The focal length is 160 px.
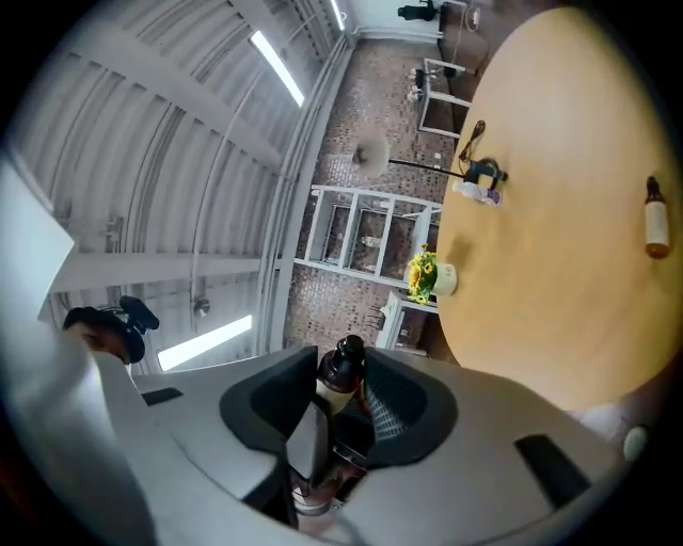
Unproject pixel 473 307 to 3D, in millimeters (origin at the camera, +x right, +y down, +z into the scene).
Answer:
(396, 120, 382)

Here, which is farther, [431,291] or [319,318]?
[319,318]

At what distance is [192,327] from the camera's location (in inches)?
59.94

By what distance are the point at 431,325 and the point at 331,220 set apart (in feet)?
7.422

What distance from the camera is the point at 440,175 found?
2089mm

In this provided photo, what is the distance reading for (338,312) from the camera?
260.6 cm

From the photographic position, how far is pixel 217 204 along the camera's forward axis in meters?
1.691

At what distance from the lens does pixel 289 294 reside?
2.811 metres

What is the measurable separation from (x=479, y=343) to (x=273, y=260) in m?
2.613

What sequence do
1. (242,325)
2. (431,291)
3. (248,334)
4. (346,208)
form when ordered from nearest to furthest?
(431,291), (242,325), (346,208), (248,334)

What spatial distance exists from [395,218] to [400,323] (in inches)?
60.05

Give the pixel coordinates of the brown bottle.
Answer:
[340,375]

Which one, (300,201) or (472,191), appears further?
(300,201)

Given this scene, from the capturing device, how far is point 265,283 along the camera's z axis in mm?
2452

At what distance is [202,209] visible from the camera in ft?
4.462

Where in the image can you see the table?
(555, 213)

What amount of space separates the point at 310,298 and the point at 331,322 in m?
0.556

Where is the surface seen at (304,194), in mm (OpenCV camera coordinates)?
(-585, -1270, 2668)

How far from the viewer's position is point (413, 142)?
2167 millimetres
